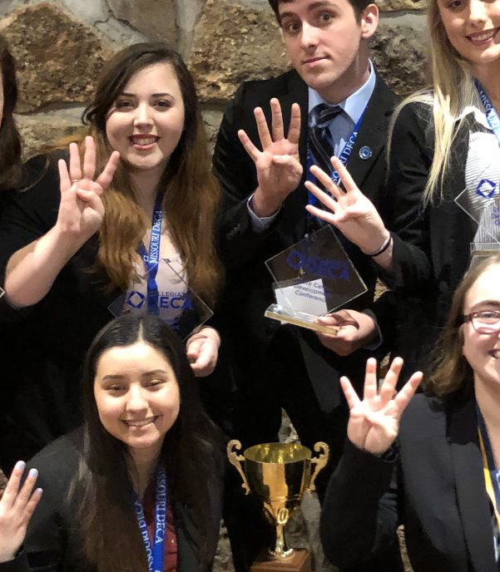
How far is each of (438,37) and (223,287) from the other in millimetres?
756

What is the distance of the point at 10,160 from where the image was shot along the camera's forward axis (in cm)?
243

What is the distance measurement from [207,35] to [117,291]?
35.2 inches

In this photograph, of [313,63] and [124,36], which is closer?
[313,63]

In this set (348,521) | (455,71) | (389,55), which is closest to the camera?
(348,521)

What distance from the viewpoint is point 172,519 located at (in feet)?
7.03

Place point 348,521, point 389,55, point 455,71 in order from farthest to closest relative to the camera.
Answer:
point 389,55 → point 455,71 → point 348,521

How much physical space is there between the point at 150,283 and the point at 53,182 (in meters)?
0.33

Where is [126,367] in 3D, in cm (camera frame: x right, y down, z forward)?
(-24, 16, 209)

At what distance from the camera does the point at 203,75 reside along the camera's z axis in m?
2.96

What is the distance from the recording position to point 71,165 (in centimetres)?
228

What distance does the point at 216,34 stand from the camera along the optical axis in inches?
115

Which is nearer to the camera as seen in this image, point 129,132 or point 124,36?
point 129,132

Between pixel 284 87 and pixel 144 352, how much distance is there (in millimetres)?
818

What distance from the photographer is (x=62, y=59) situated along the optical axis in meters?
2.96

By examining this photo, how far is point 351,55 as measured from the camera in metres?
2.45

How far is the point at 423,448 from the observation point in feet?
6.64

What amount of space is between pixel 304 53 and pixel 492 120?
46cm

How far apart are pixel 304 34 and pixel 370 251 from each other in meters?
0.53

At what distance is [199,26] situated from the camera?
9.64 feet

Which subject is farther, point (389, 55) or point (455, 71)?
point (389, 55)

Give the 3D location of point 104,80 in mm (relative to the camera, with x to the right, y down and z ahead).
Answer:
(-339, -480, 2479)

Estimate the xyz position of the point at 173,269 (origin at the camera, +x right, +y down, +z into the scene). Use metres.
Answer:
(-0.17, -0.04, 2.41)
